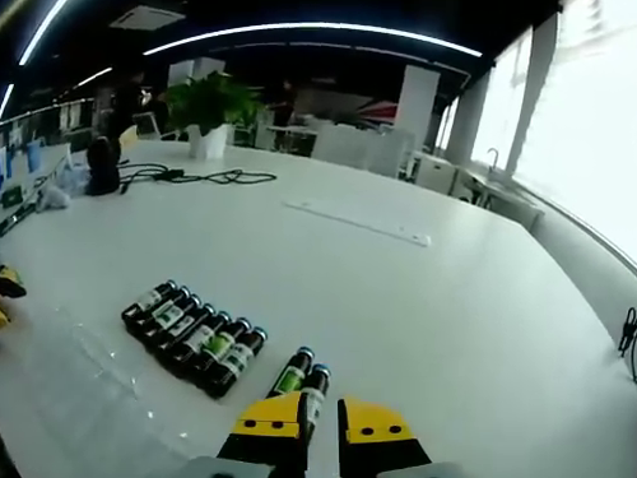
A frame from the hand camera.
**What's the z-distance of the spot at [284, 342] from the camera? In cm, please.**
22.4

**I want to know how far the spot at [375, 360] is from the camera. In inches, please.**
8.6

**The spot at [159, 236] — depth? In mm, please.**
355

